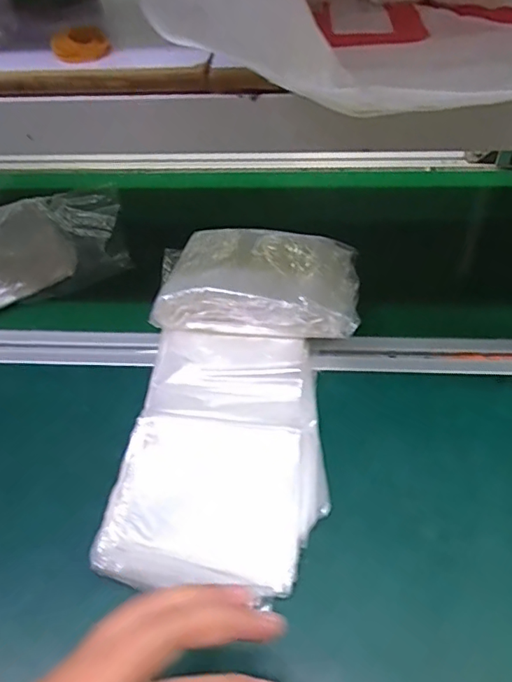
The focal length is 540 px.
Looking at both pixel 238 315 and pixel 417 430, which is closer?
pixel 417 430

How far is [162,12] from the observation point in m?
0.27

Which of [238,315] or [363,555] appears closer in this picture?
[363,555]

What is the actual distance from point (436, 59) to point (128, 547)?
356mm

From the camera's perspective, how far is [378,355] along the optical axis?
0.47 meters

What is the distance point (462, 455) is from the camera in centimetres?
39.8

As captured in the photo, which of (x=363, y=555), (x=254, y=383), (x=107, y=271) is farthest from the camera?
(x=107, y=271)

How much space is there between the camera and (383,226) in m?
0.73

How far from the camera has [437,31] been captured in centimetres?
34.8

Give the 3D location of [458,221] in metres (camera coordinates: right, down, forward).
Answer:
(0.288, -0.170, 0.768)

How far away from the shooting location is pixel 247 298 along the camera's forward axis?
45.0cm

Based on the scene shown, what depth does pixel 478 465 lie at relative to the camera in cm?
39.2

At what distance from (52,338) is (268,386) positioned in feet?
0.72

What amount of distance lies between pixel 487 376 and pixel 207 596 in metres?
0.31

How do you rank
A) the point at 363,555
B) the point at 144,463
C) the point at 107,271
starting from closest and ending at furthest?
the point at 363,555, the point at 144,463, the point at 107,271

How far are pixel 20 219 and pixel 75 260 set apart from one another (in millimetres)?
83

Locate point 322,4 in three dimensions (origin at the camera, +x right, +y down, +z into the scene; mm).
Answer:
(51, -256, 410)

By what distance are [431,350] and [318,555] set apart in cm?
21.8

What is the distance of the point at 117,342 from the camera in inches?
19.55

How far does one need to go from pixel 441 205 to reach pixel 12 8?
564 millimetres

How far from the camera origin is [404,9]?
1.267ft

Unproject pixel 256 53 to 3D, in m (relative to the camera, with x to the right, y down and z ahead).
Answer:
(0.000, -0.155, 0.291)
